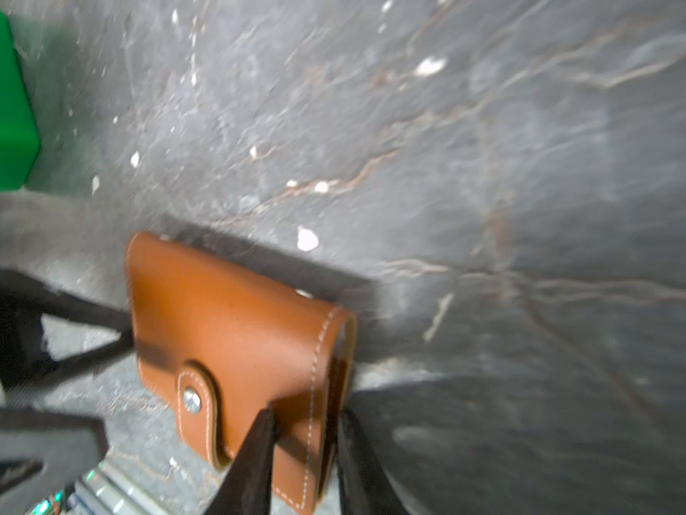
(1) In the actual world, the snap strap at column 194, row 401 is how far from the point at column 213, row 195? No need to be exact. Write numbers in words.
Solution: Eight centimetres.
(2) Tell me if the point at column 213, row 195 is nearer to the camera than 9 centimetres. Write 1 for yes and 0 for no.
Solution: 0
(3) distance camera the point at column 158, row 211
No need to be exact. Write numbers in words.
Solution: Thirteen centimetres.
(4) For this image, determine the depth of the snap strap at column 194, row 401. No need to be exact. Write numbers in words.
Solution: Ten centimetres.
(5) please estimate depth for the point at column 339, row 397
No need to be exact. Write numbers in words.
Solution: Nine centimetres.
(6) Depth comparison between the point at column 84, row 493 and the point at column 230, row 208: which is farther?
Solution: The point at column 84, row 493.
